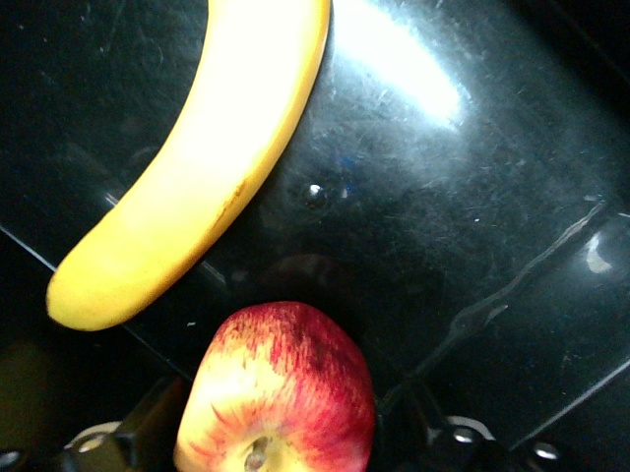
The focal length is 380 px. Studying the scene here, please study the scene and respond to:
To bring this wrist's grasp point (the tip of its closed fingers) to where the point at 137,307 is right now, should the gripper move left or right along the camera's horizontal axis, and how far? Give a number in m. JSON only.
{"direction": "left", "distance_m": 0.059}

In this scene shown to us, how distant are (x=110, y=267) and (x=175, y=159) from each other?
48mm

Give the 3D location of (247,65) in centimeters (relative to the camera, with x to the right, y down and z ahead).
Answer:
(-2.1, -5.2, 11.3)

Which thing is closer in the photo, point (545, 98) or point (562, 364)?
point (545, 98)

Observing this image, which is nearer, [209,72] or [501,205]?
[209,72]

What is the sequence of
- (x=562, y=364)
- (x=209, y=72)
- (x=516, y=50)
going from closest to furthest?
(x=209, y=72) → (x=516, y=50) → (x=562, y=364)

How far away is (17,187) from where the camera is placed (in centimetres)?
17.1

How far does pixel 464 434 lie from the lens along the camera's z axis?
0.341 ft

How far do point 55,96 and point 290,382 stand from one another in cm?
15.2

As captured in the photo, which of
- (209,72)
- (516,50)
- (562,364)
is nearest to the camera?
(209,72)

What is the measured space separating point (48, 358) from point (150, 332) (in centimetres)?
4.1

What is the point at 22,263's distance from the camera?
17.2 centimetres

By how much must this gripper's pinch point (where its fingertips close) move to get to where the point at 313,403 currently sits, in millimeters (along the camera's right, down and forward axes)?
(9, -12, -48)

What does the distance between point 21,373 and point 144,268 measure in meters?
0.06

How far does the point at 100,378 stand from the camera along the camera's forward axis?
0.16 m

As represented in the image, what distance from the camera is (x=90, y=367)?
0.525 ft

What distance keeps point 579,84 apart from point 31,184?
9.02 inches

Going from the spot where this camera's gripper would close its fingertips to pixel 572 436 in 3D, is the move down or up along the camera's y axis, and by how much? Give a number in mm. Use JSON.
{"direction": "down", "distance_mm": 26}

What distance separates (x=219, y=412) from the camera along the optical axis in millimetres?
113

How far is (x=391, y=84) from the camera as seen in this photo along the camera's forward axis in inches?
5.67

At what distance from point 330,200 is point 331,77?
4.7 cm

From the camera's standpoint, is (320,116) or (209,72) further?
(320,116)

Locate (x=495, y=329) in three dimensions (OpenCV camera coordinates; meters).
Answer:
(0.077, 0.039, 0.165)

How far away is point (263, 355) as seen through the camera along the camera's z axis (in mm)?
121

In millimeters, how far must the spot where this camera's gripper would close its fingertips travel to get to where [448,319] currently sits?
73

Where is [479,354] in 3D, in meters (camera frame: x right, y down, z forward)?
(0.072, 0.051, 0.169)

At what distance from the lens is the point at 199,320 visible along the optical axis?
0.582ft
